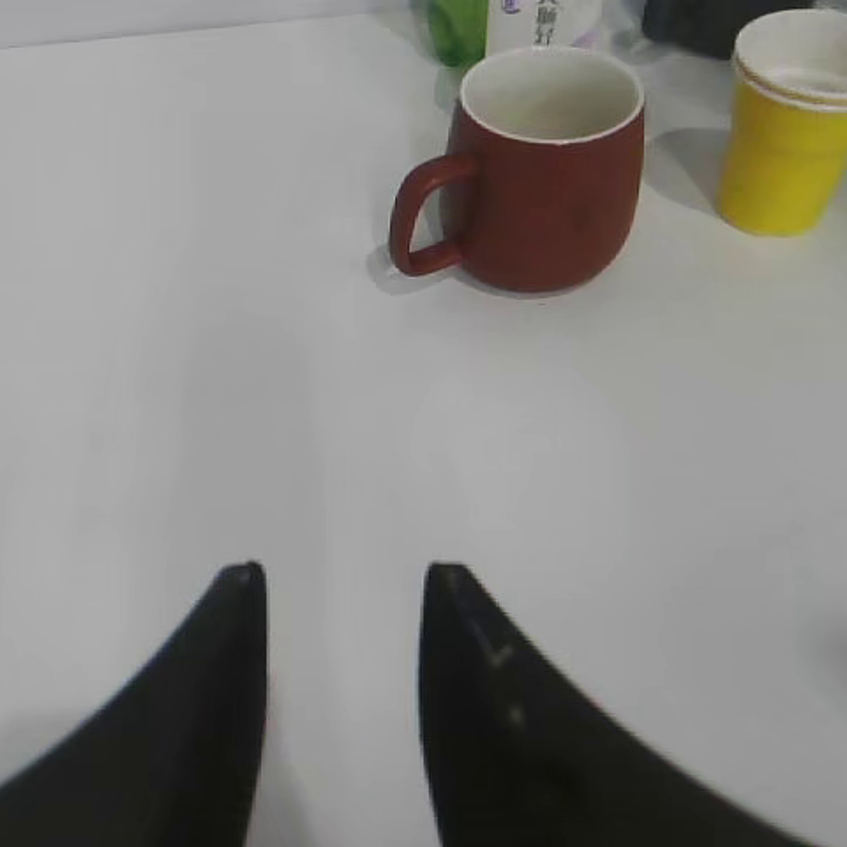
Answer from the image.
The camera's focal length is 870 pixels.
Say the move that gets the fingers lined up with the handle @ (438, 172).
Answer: right by 0.045 metres and up by 0.033 metres
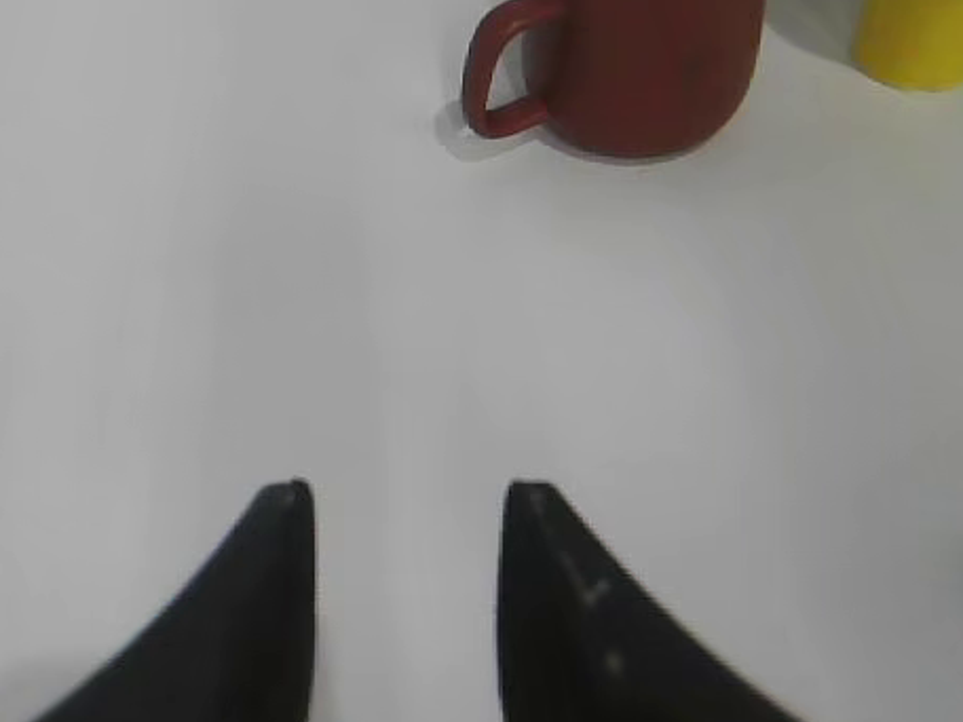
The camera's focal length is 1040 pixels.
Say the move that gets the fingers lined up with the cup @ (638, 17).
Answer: right by 0.083 metres and up by 0.032 metres
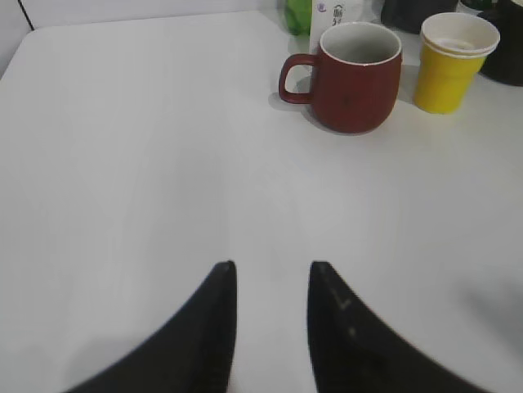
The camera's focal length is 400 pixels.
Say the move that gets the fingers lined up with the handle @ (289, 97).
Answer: right by 0.025 metres and up by 0.007 metres
